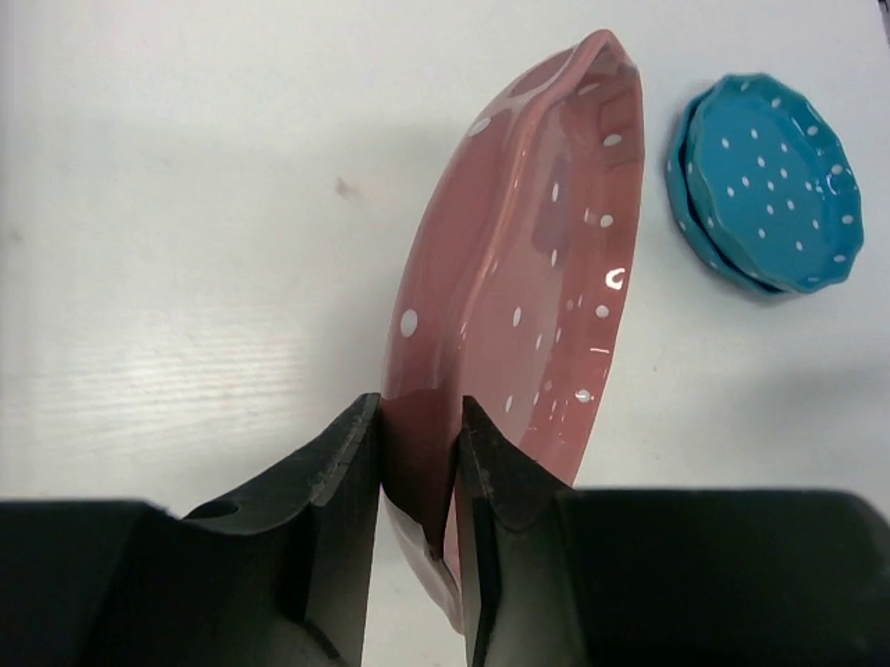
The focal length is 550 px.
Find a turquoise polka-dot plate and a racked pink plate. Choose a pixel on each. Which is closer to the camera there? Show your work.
Turquoise polka-dot plate: at (773, 191), depth ≈ 45.8 cm
Racked pink plate: at (511, 299), depth ≈ 20.3 cm
Compare the depths: 20.3 < 45.8
Answer: racked pink plate
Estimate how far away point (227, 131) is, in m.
0.35
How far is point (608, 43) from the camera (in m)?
0.17
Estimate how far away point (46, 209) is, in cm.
30.9
